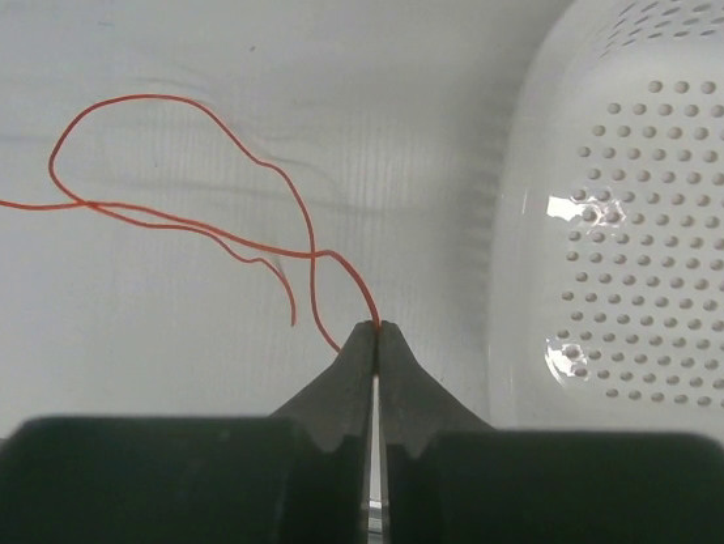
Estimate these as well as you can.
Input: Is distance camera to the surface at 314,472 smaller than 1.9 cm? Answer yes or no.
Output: No
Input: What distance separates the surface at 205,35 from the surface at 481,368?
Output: Just about 238 mm.
